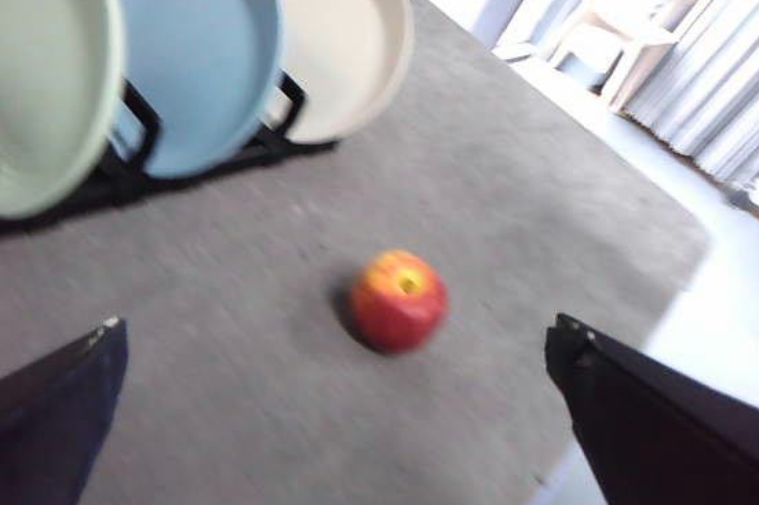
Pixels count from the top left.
Q1. open gripper how much for the red apple? Roughly is fine.
A1. 7 cm

Q2. What is the direct line distance between the green plate at (18, 51) and the blue plate at (200, 37)? Roughly is fine.
A2. 14 cm

Q3. Checking: how far is the cream-beige plate at (345, 33) from the red apple at (398, 300)? Roughly is fine.
A3. 30 cm

Q4. which of the blue plate at (200, 37) and the cream-beige plate at (345, 33) does the camera see from farther away
A4. the cream-beige plate

Q5. How far into the scene is the green plate at (18, 51), counting from the camera? Roughly is fine.
A5. 44 cm

